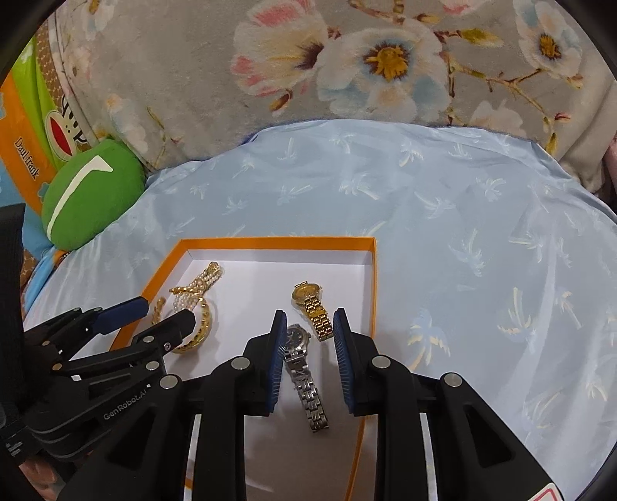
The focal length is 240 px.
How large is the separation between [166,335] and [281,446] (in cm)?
9.8

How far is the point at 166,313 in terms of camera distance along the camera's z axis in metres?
0.20

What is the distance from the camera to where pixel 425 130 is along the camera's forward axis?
1.004 ft

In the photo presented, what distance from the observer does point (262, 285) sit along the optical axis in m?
0.21

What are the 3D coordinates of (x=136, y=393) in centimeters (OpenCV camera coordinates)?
(-7.4, 5.7, 6.9)

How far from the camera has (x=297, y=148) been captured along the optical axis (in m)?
0.34

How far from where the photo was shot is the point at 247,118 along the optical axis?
0.39m

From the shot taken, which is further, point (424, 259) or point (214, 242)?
point (214, 242)

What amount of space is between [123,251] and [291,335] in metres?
0.35

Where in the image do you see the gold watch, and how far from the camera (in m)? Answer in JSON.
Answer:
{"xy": [312, 305], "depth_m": 0.175}

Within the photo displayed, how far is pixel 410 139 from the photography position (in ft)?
0.97

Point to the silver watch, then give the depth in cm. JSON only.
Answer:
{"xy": [304, 377], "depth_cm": 13.9}

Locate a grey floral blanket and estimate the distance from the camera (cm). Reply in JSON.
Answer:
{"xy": [346, 61], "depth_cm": 27.2}

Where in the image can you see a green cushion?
(89, 192)

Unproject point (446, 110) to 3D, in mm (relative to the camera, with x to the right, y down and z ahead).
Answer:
(234, -254, 299)

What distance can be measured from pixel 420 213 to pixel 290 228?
147 mm

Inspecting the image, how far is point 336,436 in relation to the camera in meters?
0.11

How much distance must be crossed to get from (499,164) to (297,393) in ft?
1.21

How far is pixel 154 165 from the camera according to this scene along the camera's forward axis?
1.602 feet

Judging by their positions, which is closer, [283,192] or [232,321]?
[232,321]

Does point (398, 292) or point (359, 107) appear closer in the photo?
point (398, 292)
